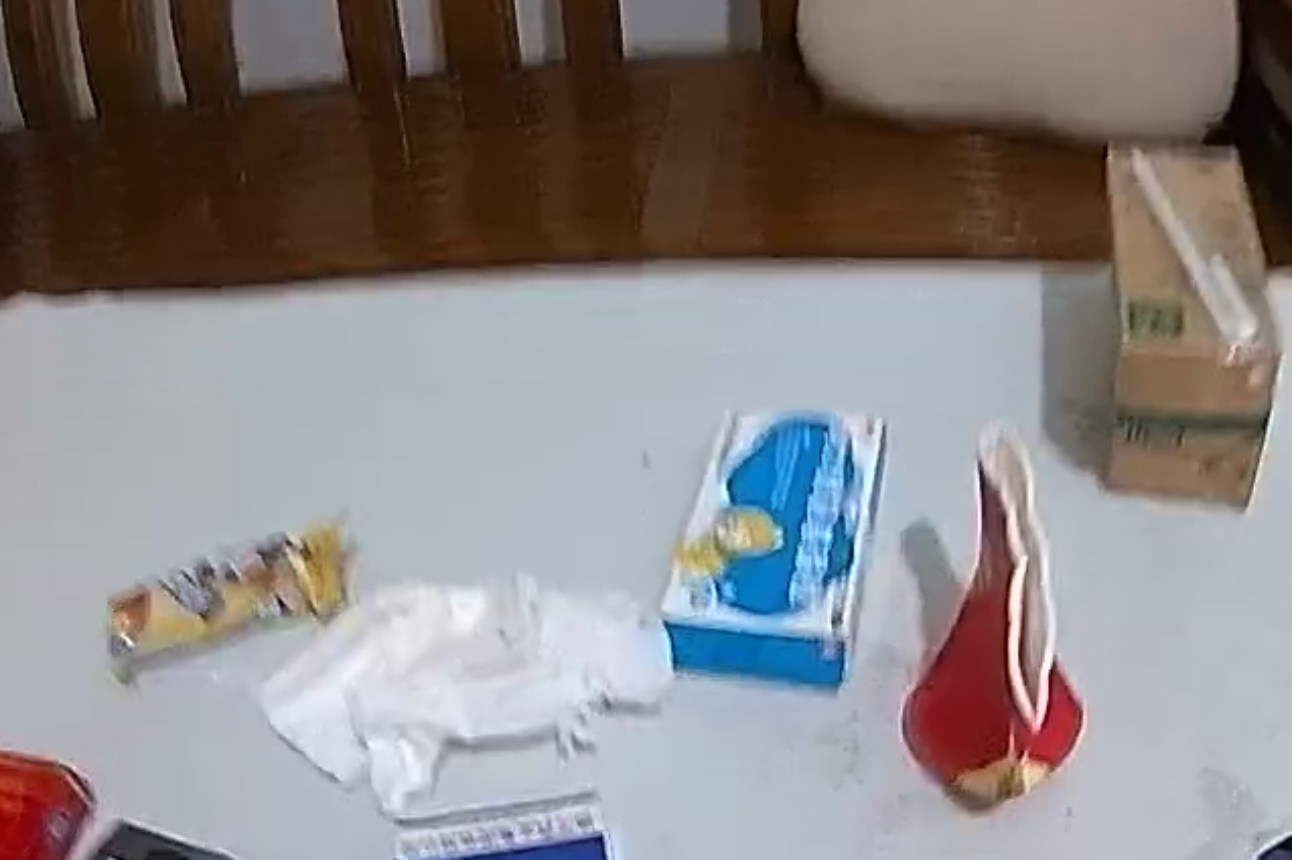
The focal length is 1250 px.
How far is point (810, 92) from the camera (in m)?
1.201
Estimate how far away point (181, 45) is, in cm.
131.9
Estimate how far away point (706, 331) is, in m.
0.536
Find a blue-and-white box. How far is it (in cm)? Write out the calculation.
Position in the image: (779, 540)
Opposite edges: (686, 532), (869, 557)
Span in the image = √((869 − 686)² + (557 − 532)²) = 185 px
Physical span ≈ 6.1 cm
Depth = focal length × physical span ÷ span in the image = 1250 × 6.1 ÷ 185 = 41.2 cm
